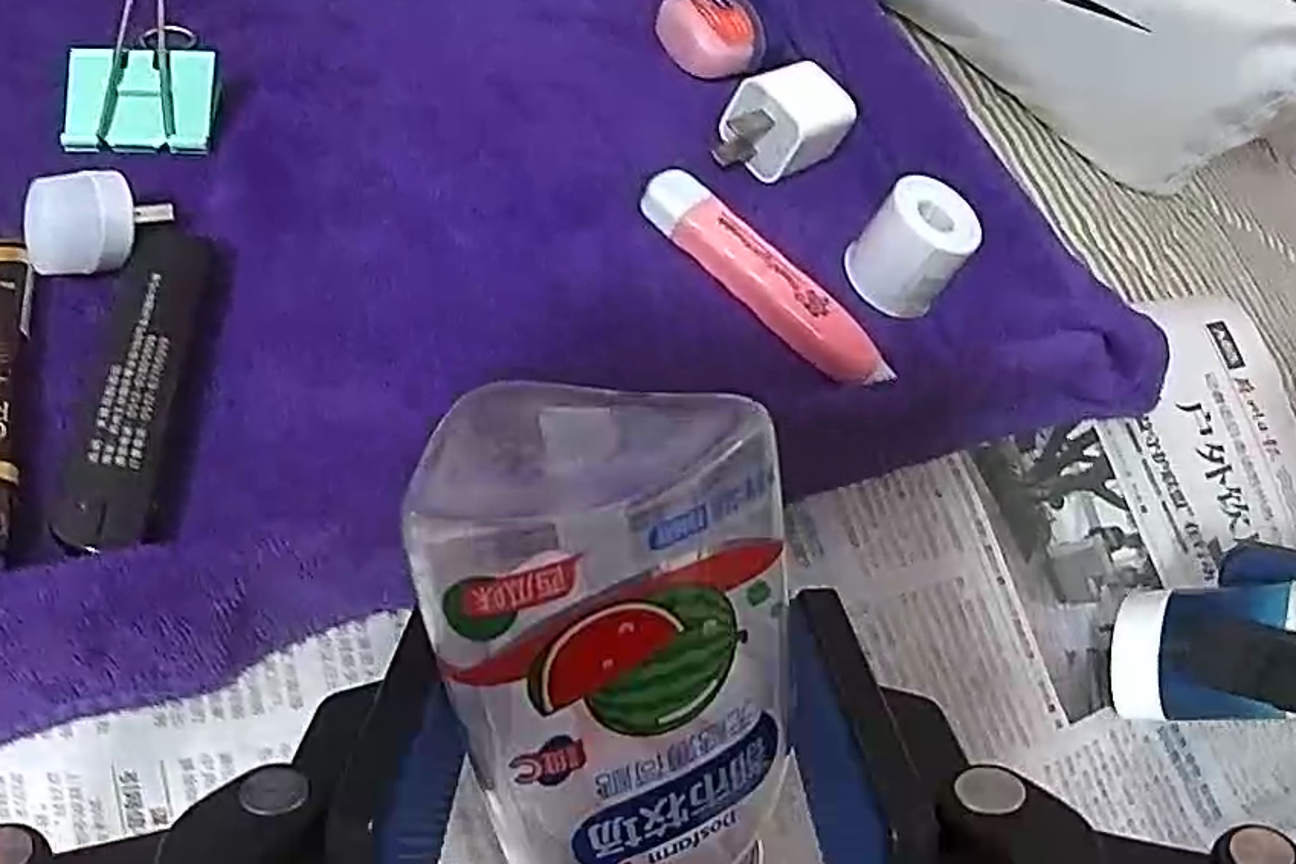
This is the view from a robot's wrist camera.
Should a rope on the white tape roll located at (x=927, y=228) be pulled leftwards to centre it in the frame? Answer in JSON.
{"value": "yes"}
If you faced the camera, which of your ears, right or left, would be farther from the white tape roll? Answer in JSON.
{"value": "right"}
